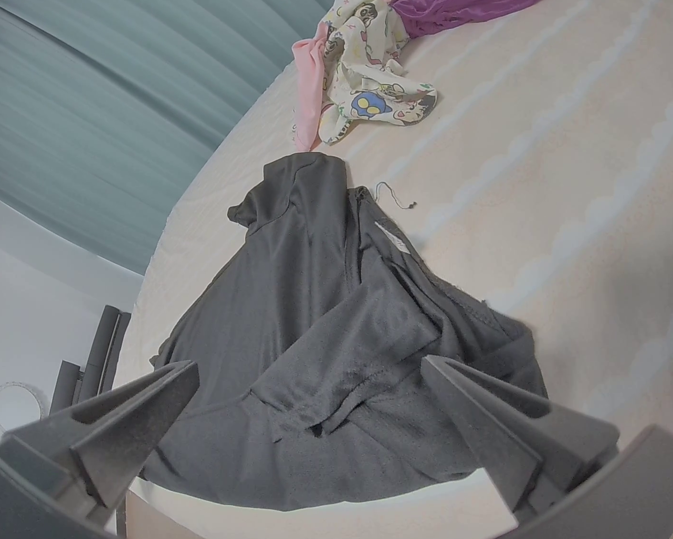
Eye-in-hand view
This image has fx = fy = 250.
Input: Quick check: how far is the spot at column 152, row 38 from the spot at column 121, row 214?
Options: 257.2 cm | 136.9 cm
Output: 136.9 cm
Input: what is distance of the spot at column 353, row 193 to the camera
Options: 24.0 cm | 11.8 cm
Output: 24.0 cm
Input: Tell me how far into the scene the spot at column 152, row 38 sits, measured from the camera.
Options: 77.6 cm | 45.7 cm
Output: 77.6 cm
